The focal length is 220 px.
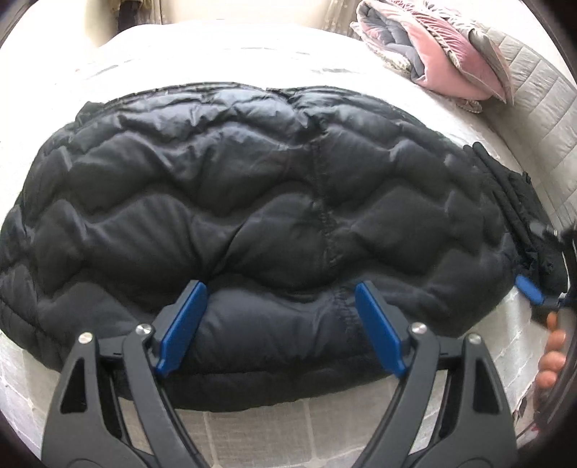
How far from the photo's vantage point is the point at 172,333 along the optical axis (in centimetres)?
7.1

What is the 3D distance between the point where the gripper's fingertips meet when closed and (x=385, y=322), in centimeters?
6.8

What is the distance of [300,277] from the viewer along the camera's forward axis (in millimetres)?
142

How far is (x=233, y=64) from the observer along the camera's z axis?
15.79 inches

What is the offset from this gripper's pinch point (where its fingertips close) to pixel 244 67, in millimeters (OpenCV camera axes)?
(-80, -397, 263)

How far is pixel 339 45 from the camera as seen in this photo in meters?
0.700

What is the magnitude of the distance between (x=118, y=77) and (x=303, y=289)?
0.642 m

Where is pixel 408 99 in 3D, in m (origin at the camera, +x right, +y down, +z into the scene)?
(0.346, -0.352, 0.448)

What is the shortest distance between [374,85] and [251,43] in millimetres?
413

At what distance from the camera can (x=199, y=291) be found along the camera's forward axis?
0.107 metres

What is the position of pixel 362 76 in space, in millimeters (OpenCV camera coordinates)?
(229, -424, 476)

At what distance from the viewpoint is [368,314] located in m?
0.097

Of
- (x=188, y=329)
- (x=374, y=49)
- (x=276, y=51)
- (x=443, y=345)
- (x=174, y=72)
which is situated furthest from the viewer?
(x=374, y=49)

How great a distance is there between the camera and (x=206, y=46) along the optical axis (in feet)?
1.572

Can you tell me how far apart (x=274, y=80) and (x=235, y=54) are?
0.711ft

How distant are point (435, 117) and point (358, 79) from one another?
9.01 inches

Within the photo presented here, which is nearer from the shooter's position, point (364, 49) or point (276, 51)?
point (276, 51)

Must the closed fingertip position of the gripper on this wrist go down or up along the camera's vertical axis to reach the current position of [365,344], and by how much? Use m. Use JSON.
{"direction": "down", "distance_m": 0.038}

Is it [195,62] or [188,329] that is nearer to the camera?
[188,329]

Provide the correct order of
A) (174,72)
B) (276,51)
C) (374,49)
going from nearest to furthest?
(174,72), (276,51), (374,49)

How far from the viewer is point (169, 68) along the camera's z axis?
0.375 m

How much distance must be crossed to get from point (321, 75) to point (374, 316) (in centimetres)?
52.8

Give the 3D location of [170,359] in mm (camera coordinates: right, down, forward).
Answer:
(-41, 48, 65)

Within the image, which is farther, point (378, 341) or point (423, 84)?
point (423, 84)

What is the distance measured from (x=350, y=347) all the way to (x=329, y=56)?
76.4 cm

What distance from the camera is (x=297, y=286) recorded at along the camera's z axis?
142 mm

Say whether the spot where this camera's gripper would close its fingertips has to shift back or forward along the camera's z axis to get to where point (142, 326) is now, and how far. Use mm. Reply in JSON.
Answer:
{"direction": "back", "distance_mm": 61}
